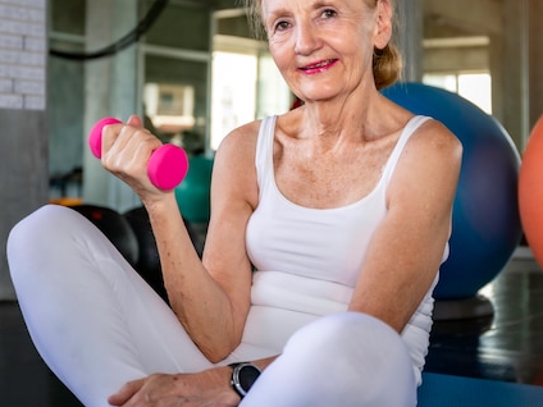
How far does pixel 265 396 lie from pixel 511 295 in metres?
3.46

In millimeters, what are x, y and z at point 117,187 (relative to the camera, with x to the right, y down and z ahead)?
(-1348, -140, 8485)

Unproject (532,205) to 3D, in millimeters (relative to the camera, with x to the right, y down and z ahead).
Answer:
(856, 6, 3245)

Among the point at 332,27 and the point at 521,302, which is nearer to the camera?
the point at 332,27

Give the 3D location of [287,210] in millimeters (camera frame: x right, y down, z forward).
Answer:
(24, 11, 1490)

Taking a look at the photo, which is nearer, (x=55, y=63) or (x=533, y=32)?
(x=533, y=32)

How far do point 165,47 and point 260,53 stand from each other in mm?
934

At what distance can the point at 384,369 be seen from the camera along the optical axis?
109cm

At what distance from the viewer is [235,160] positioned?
1.56 m

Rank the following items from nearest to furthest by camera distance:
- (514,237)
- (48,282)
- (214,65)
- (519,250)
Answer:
(48,282) → (514,237) → (519,250) → (214,65)

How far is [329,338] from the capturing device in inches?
42.3

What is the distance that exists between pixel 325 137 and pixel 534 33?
5549 millimetres

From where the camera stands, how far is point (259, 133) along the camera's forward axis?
5.25ft

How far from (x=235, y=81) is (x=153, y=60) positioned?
81cm

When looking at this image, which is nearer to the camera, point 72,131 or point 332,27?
point 332,27

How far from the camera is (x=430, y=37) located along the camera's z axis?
632 centimetres

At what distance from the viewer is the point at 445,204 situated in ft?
4.66

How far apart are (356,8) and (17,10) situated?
9.31 ft

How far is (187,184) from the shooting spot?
26.4 feet

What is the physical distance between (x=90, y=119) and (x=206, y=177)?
151 centimetres

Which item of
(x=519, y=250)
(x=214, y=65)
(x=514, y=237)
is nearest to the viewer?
(x=514, y=237)

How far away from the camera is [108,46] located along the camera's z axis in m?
8.85

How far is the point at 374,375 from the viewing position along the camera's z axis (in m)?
1.08
